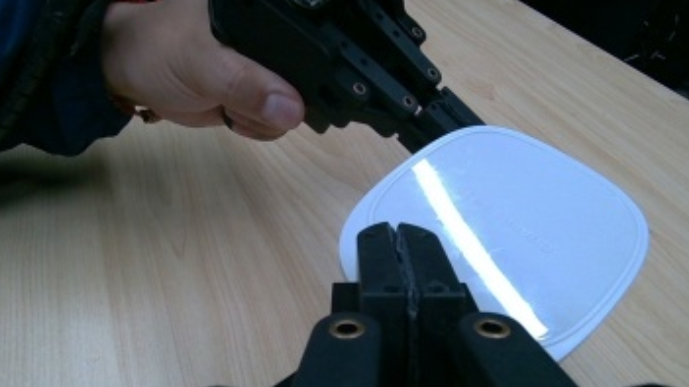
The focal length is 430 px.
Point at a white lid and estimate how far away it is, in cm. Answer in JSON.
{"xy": [540, 228], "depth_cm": 11.1}
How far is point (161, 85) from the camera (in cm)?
20.2
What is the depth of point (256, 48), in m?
0.17
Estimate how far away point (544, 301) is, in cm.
9.7
